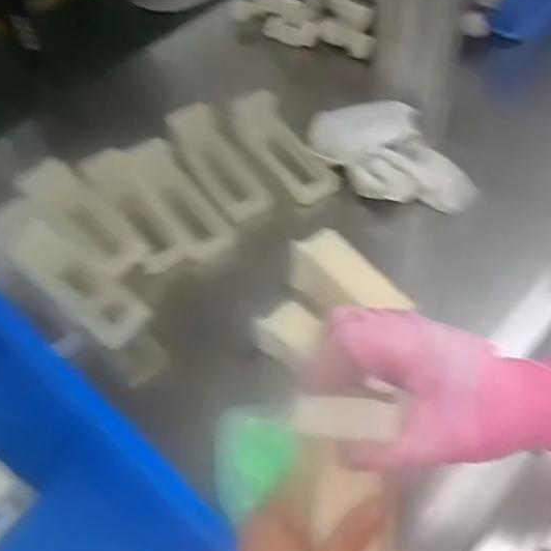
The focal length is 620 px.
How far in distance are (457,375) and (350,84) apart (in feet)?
2.321

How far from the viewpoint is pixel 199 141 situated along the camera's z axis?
77.1 cm

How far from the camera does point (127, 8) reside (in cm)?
218.6

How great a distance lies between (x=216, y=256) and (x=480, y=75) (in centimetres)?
53.5

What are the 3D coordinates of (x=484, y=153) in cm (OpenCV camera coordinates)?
(37.0, -21.6, 109.8)

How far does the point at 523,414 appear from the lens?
30.9 cm

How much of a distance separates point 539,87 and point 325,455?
2.908 ft

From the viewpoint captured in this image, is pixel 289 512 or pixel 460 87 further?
pixel 460 87

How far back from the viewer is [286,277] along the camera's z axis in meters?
0.671

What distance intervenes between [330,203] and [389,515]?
0.477 m

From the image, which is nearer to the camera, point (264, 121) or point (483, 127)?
point (264, 121)

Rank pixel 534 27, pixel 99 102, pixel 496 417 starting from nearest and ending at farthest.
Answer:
pixel 496 417 → pixel 534 27 → pixel 99 102

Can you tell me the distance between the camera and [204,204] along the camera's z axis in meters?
0.733

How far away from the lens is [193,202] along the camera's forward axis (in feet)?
2.402

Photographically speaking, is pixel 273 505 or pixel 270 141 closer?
pixel 273 505

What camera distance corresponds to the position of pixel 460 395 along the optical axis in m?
0.307

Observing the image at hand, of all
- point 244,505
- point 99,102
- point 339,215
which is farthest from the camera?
point 99,102

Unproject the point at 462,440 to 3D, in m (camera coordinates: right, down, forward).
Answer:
(0.091, 0.080, 0.302)

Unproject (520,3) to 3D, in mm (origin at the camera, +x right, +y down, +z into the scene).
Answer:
(343, -381, 867)

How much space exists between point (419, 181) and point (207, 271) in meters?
0.271

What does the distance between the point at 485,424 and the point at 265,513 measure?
12.1cm

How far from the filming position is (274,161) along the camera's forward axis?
0.780 metres

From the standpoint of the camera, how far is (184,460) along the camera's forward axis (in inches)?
19.69
